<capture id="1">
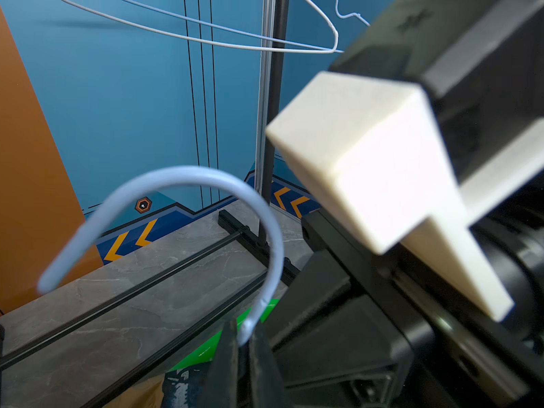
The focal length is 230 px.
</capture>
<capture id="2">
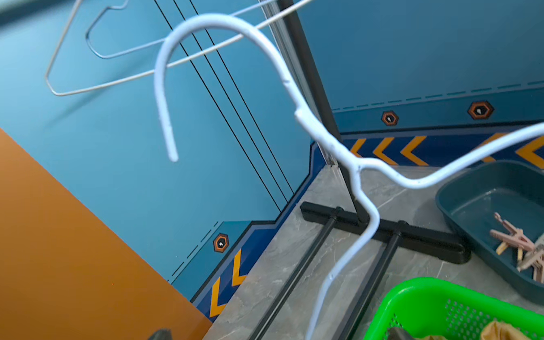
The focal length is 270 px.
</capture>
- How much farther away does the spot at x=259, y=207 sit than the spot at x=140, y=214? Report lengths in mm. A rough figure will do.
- 207 mm
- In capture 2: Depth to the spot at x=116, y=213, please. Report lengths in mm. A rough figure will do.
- 502 mm
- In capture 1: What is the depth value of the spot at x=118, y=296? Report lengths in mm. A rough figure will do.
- 454 mm
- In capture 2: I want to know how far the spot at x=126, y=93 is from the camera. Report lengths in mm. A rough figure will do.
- 513 mm
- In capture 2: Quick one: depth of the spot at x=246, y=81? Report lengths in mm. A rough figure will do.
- 697 mm
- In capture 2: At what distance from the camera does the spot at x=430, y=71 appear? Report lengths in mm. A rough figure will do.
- 597 mm
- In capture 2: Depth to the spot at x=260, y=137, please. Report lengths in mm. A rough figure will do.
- 733 mm
